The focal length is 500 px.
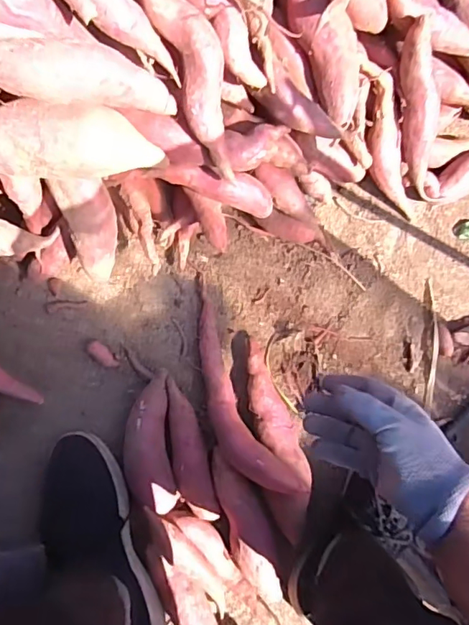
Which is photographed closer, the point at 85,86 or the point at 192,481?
the point at 85,86

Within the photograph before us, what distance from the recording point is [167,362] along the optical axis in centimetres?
60.5

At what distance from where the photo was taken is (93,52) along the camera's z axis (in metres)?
0.366

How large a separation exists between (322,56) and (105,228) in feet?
0.885

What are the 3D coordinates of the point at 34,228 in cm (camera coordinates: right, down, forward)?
(-21.2, -9.0, 52.0)

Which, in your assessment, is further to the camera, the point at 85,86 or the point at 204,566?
the point at 204,566

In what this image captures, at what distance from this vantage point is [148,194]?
0.563m

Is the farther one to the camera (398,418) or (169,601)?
(169,601)

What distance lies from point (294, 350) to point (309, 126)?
26.9 centimetres

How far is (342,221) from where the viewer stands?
2.074 feet

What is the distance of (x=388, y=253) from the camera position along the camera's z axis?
637 millimetres

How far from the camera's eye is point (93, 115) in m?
0.397

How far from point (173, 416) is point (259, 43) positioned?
400 millimetres

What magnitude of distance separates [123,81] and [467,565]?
0.423 meters

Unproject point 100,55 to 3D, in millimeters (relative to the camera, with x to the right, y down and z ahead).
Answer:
(-104, -198, 370)

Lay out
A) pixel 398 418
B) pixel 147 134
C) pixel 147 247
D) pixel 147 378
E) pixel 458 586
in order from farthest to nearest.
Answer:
pixel 147 378
pixel 147 247
pixel 147 134
pixel 398 418
pixel 458 586

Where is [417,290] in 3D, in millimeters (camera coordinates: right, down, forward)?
(229, -29, 641)

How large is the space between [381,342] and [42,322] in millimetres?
412

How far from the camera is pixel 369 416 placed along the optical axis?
1.306 feet

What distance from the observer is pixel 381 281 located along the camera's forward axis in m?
0.629

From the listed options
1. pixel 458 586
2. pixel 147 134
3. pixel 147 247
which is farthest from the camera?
pixel 147 247

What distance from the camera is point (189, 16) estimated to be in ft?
1.285

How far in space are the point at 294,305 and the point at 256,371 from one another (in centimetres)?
9.6
